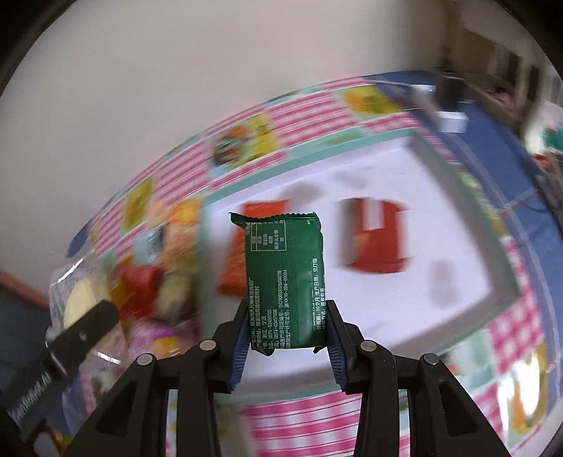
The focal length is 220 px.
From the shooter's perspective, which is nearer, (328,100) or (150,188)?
(328,100)

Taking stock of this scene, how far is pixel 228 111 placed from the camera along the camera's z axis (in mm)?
353

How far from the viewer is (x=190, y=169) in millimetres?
331

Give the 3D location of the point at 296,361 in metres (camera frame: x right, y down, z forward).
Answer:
(0.009, 0.099, 0.170)

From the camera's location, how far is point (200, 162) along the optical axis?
12.98 inches

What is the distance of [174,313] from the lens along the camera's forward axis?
0.20 meters

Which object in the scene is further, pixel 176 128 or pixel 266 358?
pixel 176 128

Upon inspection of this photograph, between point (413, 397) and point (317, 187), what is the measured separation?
0.720ft

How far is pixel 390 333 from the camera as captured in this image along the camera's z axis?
0.510 ft

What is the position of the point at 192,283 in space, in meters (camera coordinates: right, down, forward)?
(-0.100, 0.039, 0.216)

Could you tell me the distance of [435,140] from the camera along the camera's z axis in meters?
0.22

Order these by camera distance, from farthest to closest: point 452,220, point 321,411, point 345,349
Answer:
point 452,220
point 321,411
point 345,349

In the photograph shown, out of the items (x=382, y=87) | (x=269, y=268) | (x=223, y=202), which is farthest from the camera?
(x=382, y=87)

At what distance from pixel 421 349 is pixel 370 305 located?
6.2 cm

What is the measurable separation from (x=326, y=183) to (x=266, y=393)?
22.6 cm

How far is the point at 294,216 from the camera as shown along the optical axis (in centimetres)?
11.2

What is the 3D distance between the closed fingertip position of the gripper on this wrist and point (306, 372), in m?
0.08

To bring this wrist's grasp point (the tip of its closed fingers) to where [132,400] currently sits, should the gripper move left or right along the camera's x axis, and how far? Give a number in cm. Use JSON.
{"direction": "left", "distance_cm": 5.2}

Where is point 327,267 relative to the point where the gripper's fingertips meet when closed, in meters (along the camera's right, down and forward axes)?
(0.037, -0.018, 0.067)

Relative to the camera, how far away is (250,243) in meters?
0.11

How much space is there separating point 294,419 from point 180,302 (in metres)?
0.16

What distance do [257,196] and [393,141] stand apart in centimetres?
18.4

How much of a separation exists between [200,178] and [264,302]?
0.28m

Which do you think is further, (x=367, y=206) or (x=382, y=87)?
(x=382, y=87)

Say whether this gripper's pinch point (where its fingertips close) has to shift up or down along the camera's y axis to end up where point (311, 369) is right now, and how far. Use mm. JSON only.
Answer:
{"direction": "down", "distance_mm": 68}

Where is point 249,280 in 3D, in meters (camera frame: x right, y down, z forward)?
(-0.017, 0.016, 0.104)

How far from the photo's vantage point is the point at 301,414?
148mm
